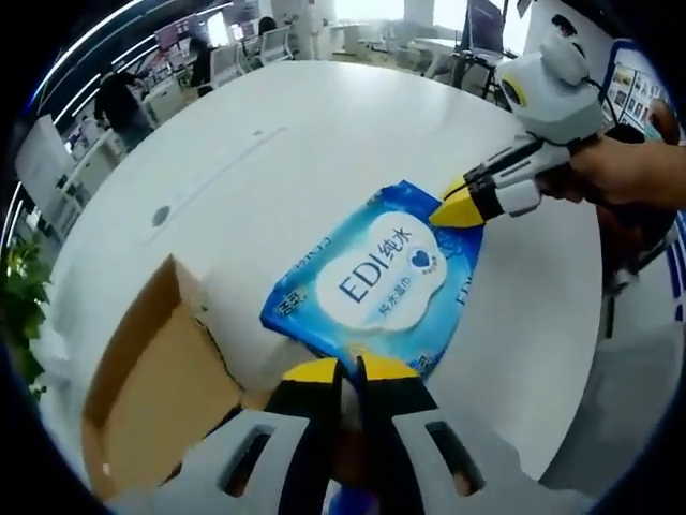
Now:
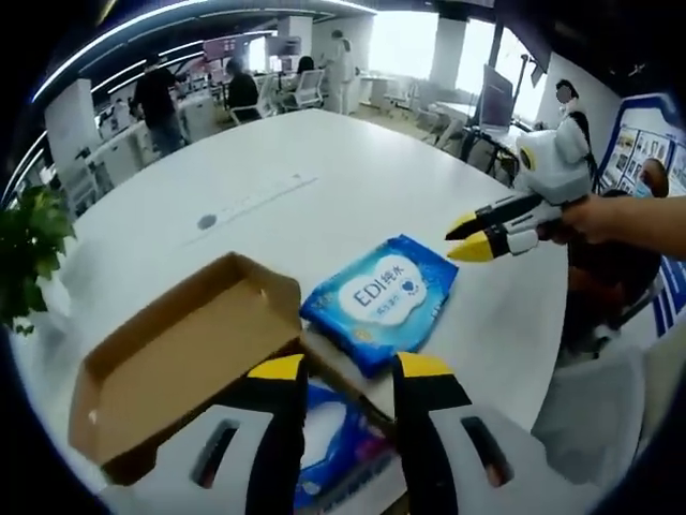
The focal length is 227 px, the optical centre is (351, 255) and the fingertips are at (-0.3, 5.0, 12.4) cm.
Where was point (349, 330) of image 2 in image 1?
[338, 347]
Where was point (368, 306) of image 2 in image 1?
[364, 301]
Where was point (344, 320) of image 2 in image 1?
[328, 330]
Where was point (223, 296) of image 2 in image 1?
[174, 316]
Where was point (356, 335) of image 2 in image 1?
[349, 353]
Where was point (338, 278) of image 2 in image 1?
[312, 260]
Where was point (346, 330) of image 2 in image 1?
[334, 347]
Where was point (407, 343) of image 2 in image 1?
[430, 353]
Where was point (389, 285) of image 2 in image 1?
[393, 262]
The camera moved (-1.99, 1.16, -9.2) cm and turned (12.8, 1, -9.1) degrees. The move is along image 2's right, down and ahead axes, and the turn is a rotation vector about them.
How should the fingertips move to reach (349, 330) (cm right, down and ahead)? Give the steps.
Same point in image 1: (338, 347)
Lens distortion: small
With the camera's turn undone = (338, 347) rotated by (-12.8, -1, 9.1) degrees = (311, 409)
Parallax in y = 409 - 330 = 79 px
Pixels from centre = 409 - 255 = 154 px
Depth = (focal length * move down - pixels from centre * move ahead) / parallax = (227 * 1.16 - 154 * (-9.2)) / 79 = (263.32 - (-1416.8)) / 79 = 1680.12 / 79 = 21.3 cm
Right of the camera ≈ -0.1 cm
Down from the camera ≈ 7.3 cm
From the fingertips = (right, down, depth) - fingertips = (-0.1, 7.3, 21.3) - (-0.3, 5.0, 12.4) = (0.2, 2.3, 8.9) cm
Between the fingers? no
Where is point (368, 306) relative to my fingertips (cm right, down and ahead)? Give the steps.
Same point in image 1: (364, 301)
Lens distortion: small
With the camera's turn undone = (364, 301) rotated by (-12.8, -1, 9.1) degrees = (349, 358)
Parallax in y = 358 - 306 = 52 px
Pixels from centre = 358 - 255 = 103 px
Depth = (focal length * move down - pixels from centre * move ahead) / parallax = (227 * 1.16 - 103 * (-9.2)) / 52 = (263.32 - (-947.6)) / 52 = 1210.92 / 52 = 23.3 cm
Right of the camera = (x - centre x) * depth / focal length = (368 - 351) * 23.3 / 227 = 1.7 cm
Down from the camera = (y - centre y) * depth / focal length = (306 - 255) * 23.3 / 227 = 5.2 cm
From the fingertips = (right, down, depth) - fingertips = (1.7, 5.2, 23.3) - (-0.3, 5.0, 12.4) = (2.0, 0.2, 10.9) cm
Between the fingers? no
